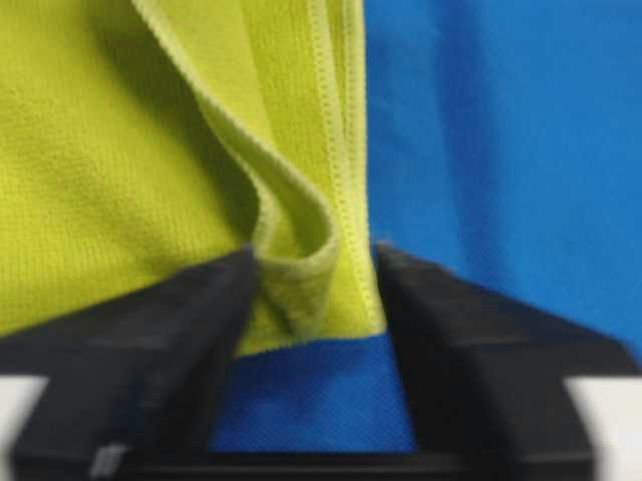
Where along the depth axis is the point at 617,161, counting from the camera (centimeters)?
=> Roughly 20.0 centimetres from the viewpoint.
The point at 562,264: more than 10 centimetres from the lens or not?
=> Yes.
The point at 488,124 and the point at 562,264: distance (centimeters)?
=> It comes to 4.9 centimetres.
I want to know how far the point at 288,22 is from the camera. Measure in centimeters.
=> The depth is 17.9 centimetres.
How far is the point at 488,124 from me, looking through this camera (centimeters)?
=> The camera is 20.3 centimetres from the point at 488,124.
